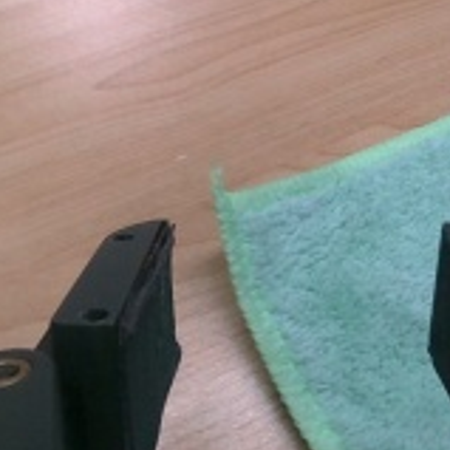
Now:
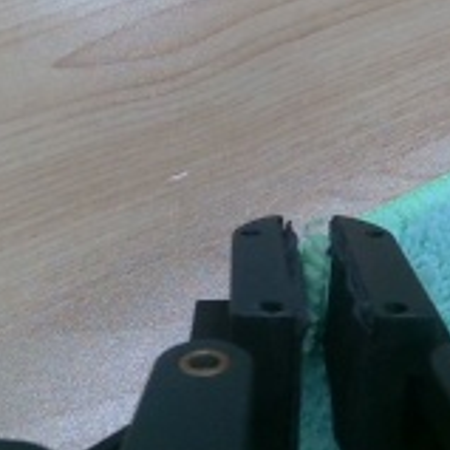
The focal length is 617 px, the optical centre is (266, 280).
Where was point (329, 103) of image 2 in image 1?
[284, 109]
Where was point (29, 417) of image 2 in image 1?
hidden
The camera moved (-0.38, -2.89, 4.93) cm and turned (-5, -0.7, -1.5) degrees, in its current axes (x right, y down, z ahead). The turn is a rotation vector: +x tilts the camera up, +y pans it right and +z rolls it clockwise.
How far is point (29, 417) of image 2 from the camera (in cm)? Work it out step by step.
Same point in image 1: hidden, so can't triangulate
Depth by eye ≈ 10.3 cm
